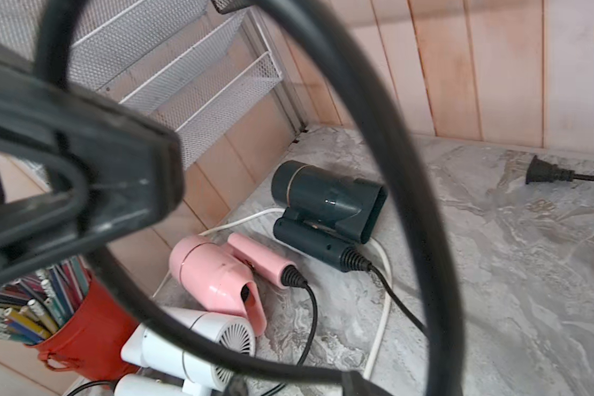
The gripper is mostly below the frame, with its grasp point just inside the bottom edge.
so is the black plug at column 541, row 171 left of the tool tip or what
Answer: nope
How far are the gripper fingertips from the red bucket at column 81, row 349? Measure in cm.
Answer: 41.4 cm
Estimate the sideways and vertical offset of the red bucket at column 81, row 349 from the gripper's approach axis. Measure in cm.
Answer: 24.7 cm to the left; 24.7 cm down
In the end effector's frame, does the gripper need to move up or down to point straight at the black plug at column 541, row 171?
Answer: down
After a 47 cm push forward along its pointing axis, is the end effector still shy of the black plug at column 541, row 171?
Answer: nope
